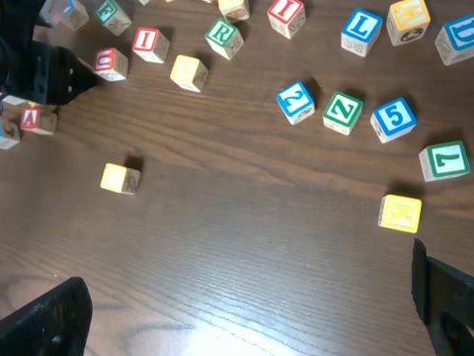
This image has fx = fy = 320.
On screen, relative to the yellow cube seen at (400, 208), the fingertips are lower.
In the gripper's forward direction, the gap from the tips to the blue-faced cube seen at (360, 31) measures 28 centimetres.
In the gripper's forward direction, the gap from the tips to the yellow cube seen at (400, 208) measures 18 centimetres.
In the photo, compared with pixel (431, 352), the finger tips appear higher.
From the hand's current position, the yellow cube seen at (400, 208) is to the right.
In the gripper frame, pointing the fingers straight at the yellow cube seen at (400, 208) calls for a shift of 14 centimetres right and 8 centimetres down.
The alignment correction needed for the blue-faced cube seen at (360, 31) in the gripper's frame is 12 centimetres right and 7 centimetres up.
